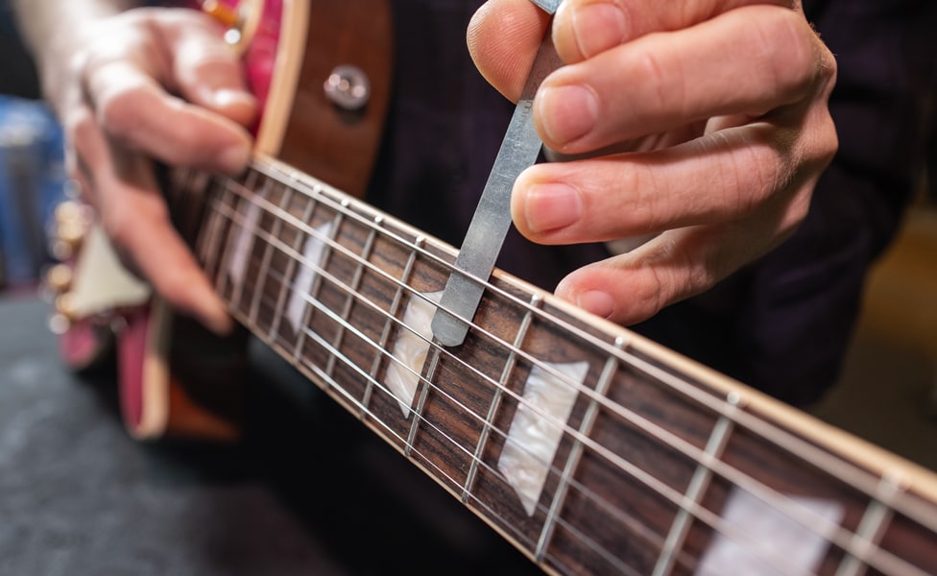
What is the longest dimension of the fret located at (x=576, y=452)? 4.9cm
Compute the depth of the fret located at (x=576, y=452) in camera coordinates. 15.7cm
